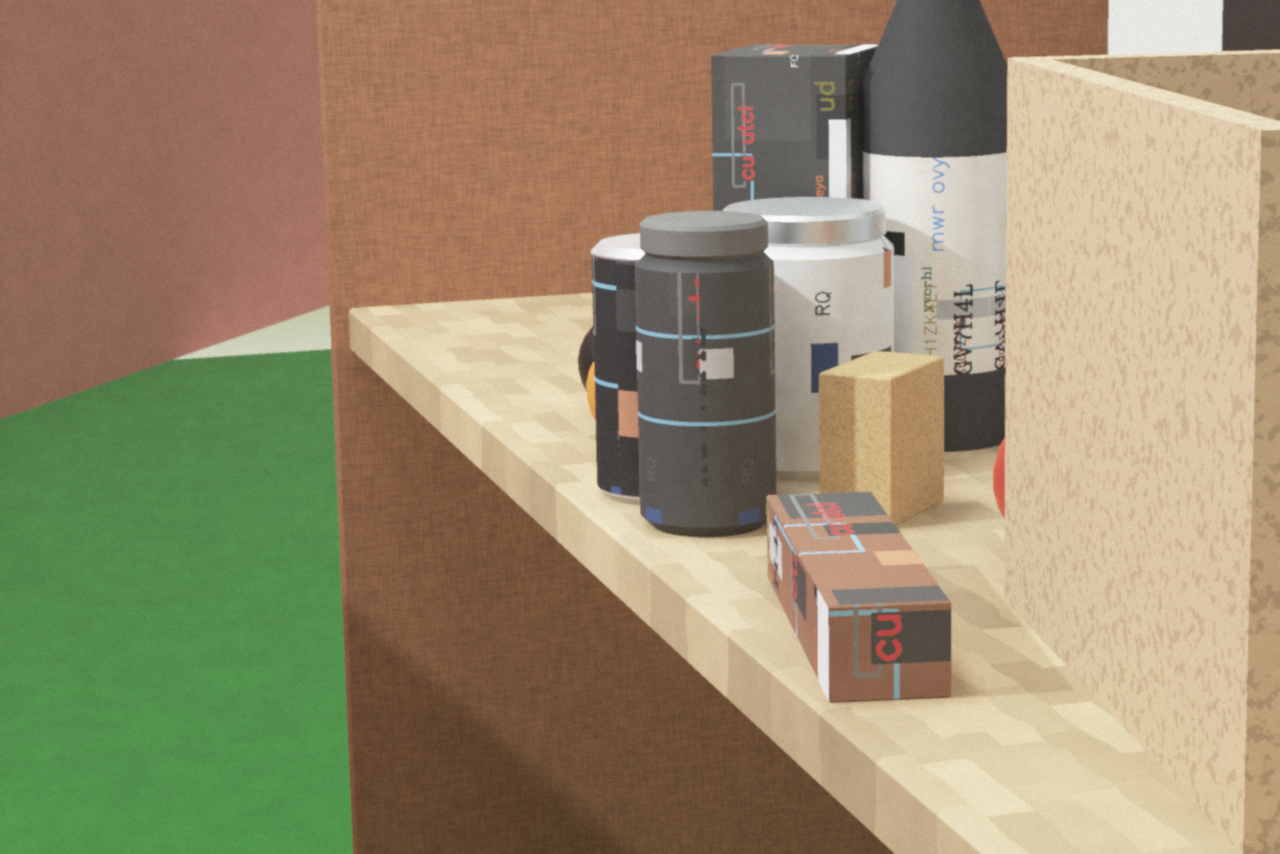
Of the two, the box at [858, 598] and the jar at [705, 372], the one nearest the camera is the box.
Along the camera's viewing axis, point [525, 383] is one hundred sixty-two centimetres out.
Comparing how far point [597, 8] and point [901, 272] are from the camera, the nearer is point [901, 272].
